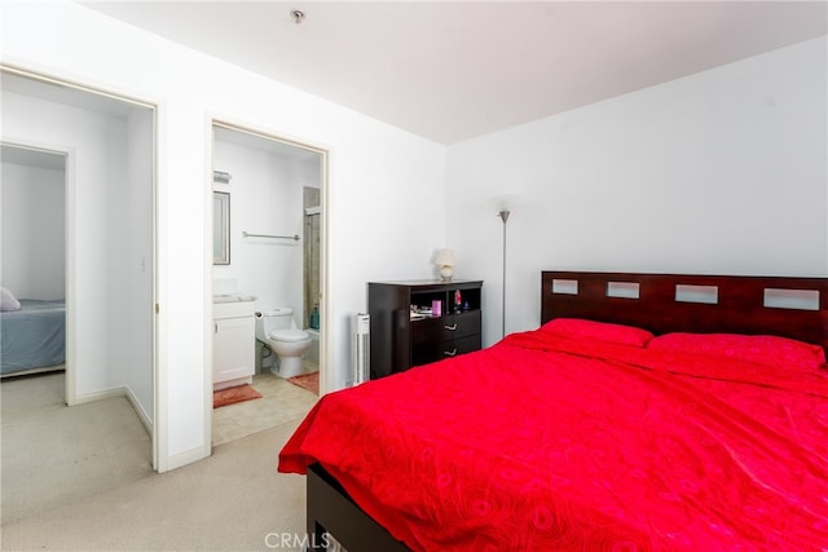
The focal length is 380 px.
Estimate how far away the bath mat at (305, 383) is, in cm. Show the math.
Opposite edges: (287, 380), (319, 380)
Actual span ≈ 31.4 cm
Span in pixels = 319 − 287 = 32 px
Distance from the camera = focal length × actual span ÷ span in pixels = 380 × 31.4 ÷ 32 = 372.9 cm
